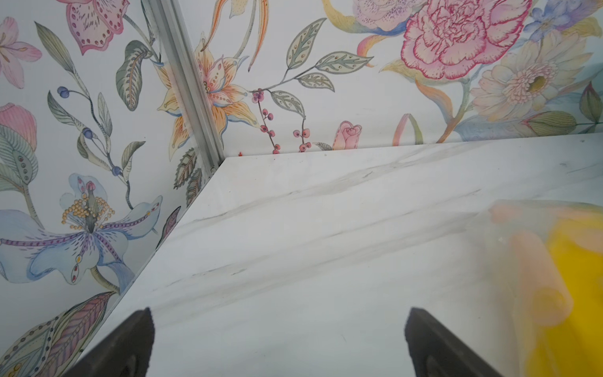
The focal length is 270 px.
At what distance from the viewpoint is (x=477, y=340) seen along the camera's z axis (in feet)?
0.676

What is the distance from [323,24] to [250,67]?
0.139m

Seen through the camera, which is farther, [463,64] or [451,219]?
[463,64]

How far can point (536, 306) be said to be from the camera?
158mm

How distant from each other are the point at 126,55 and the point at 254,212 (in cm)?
30.0

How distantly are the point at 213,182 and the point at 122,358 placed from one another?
393 mm

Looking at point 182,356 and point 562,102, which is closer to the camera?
point 182,356

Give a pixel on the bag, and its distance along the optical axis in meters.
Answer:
(545,272), 0.163 meters

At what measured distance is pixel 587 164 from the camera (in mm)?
356

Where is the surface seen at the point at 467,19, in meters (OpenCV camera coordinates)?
(0.227, -0.219, 0.375)

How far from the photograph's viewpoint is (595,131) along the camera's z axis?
0.439 m

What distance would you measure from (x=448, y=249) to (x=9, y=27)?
1.609ft

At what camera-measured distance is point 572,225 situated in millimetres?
179

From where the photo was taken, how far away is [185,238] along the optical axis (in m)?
0.339

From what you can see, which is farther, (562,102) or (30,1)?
(562,102)

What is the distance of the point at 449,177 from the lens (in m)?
0.369

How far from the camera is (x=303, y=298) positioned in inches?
9.95

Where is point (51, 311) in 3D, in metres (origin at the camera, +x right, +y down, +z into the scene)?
(-0.285, 0.131, 0.287)
